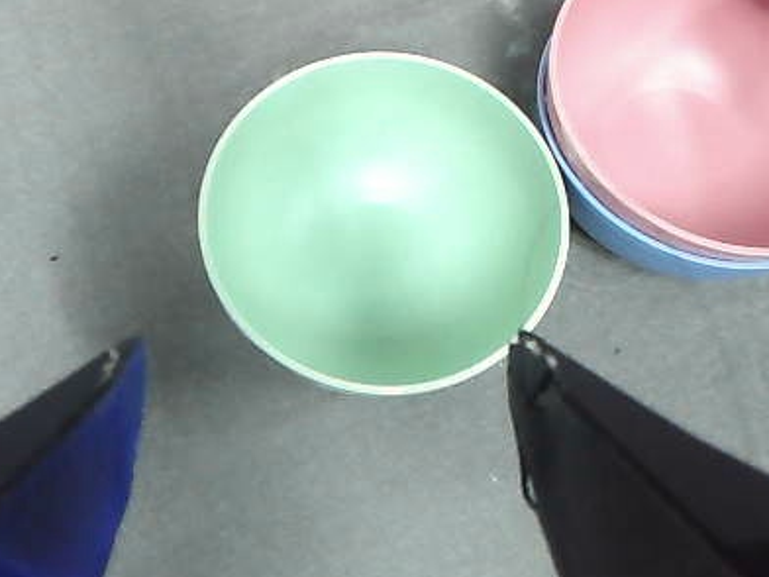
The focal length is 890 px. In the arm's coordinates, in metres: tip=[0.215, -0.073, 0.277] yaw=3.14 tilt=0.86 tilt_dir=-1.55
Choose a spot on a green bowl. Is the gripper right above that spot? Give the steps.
Green bowl: at (385, 201)
Spot straight below the gripper: (351, 566)
Offset right in the image: about 0.020 m
Offset up in the image: about 0.163 m
Image right, in the arm's axes = (cos(yaw), sin(yaw)) = (cos(3.14), sin(3.14)) = (-1.000, 0.002)
Image up, in the arm's axes = (-sin(yaw), cos(yaw)) = (-0.002, -1.000)
Move = offset right * image right + offset up * image up = 0.020 * (-1.000, 0.002) + 0.163 * (-0.002, -1.000) = (-0.020, -0.163) m
Target = tip + move = (0.215, -0.073) + (-0.020, -0.163) = (0.195, -0.236) m
Length of the move = sqrt((-0.020)^2 + (-0.163)^2) = 0.164 m
Lined up (within 0.02 m)? 0.164 >= 0.02, so no
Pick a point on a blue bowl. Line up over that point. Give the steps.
Blue bowl: at (603, 226)
Spot straight below the gripper: (351, 566)
Offset right in the image: about 0.110 m
Offset up in the image: about 0.126 m
Image right, in the arm's axes = (cos(yaw), sin(yaw)) = (cos(3.14), sin(3.14)) = (-1.000, 0.002)
Image up, in the arm's axes = (-sin(yaw), cos(yaw)) = (-0.002, -1.000)
Move = offset right * image right + offset up * image up = 0.110 * (-1.000, 0.002) + 0.126 * (-0.002, -1.000) = (-0.110, -0.126) m
Target = tip + move = (0.215, -0.073) + (-0.110, -0.126) = (0.105, -0.199) m
Length of the move = sqrt((-0.110)^2 + (-0.126)^2) = 0.167 m
Lined up already (within 0.02 m)? 0.167 >= 0.02, so no
